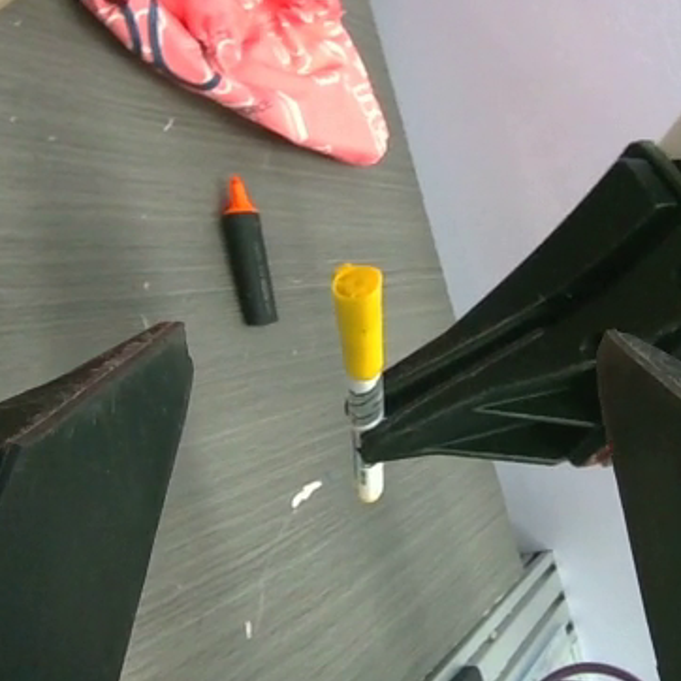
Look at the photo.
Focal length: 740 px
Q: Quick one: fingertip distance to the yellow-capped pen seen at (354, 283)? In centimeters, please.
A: 3.4
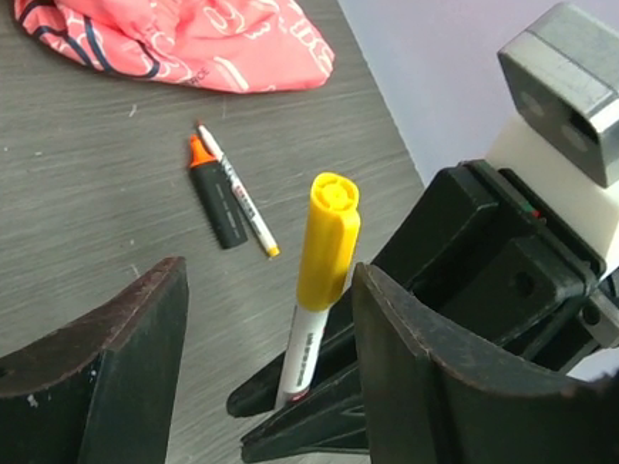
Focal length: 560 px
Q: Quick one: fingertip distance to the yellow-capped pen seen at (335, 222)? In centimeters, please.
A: 2.6
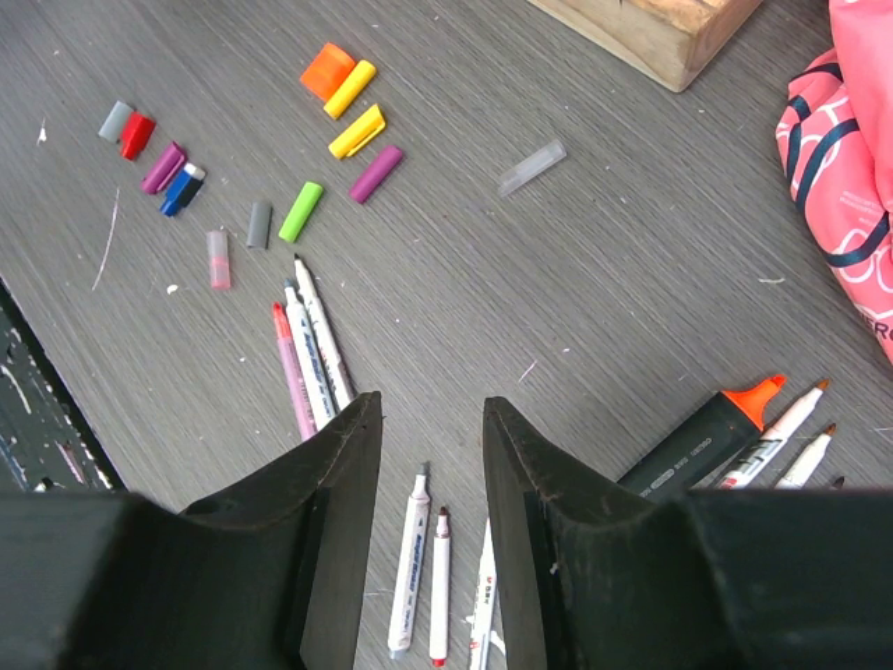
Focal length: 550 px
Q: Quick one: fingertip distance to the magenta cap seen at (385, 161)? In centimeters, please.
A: 23.4
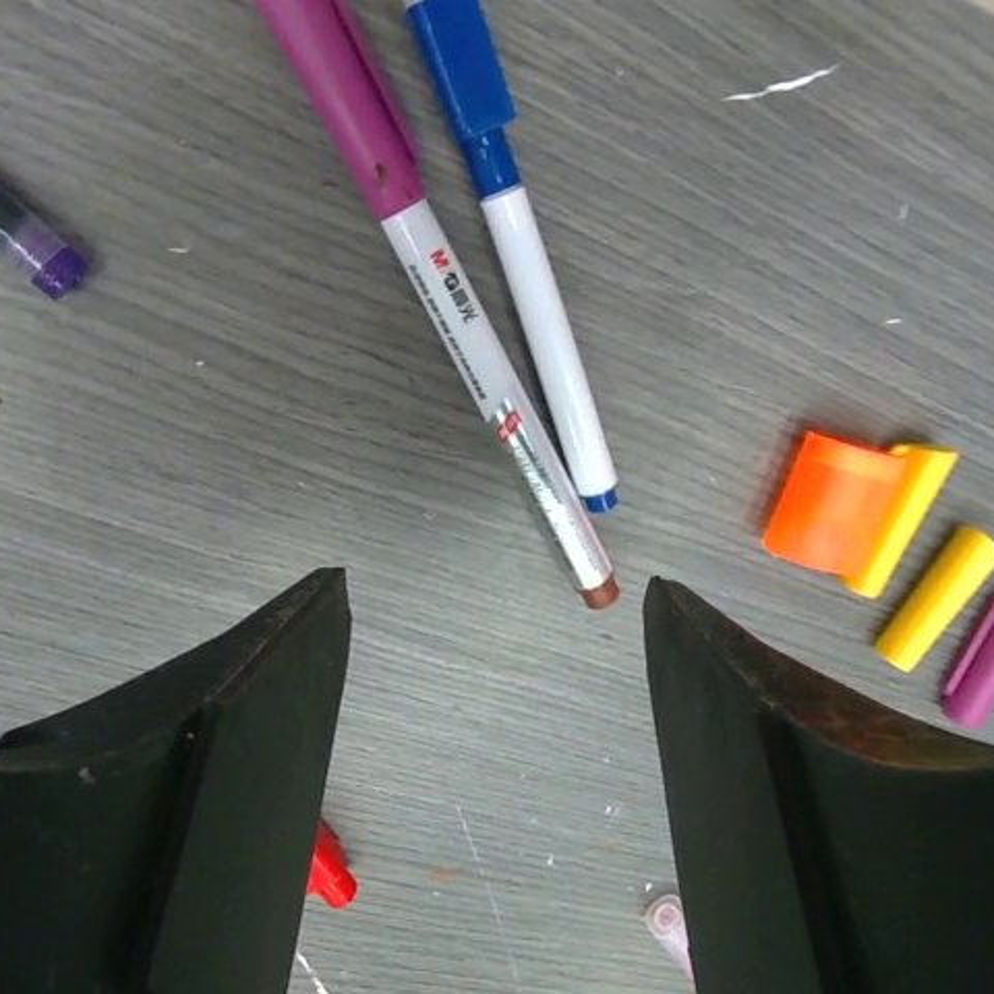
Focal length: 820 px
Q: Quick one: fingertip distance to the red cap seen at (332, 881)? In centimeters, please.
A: 10.3
